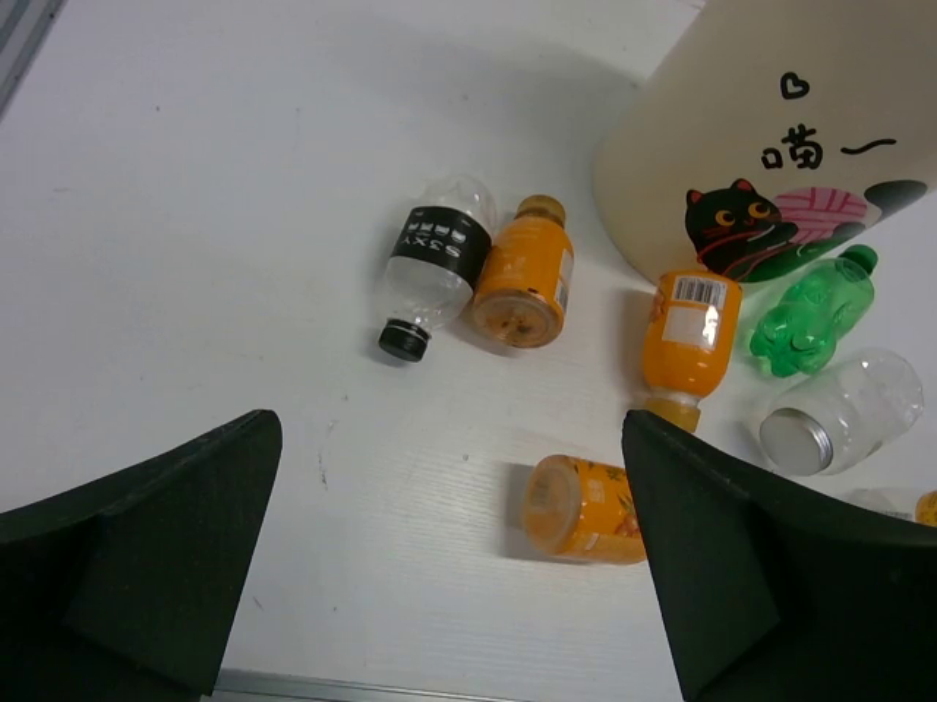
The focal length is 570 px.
Question: If someone who confuses left with right were asked to point at the object on the left here, which would they point at, the barcoded orange bottle seen at (521,293) or the green bottle seen at (798,332)? Format: JSON
Answer: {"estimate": "the green bottle"}

Question: A point further along the ray from the green bottle seen at (798,332) past the barcoded orange bottle seen at (521,293) lies on which side of the barcoded orange bottle seen at (521,293), left or right? Format: JSON
Answer: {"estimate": "left"}

